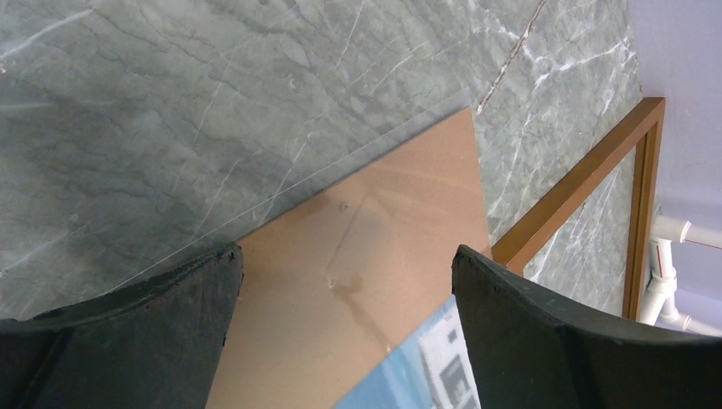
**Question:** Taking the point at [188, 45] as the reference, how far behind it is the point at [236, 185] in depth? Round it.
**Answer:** About 0.02 m further away.

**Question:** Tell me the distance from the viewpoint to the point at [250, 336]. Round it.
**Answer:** Maybe 0.17 m.

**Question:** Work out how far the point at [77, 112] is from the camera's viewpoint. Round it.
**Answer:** About 0.11 m.

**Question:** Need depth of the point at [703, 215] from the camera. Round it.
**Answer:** 0.57 m from the camera.

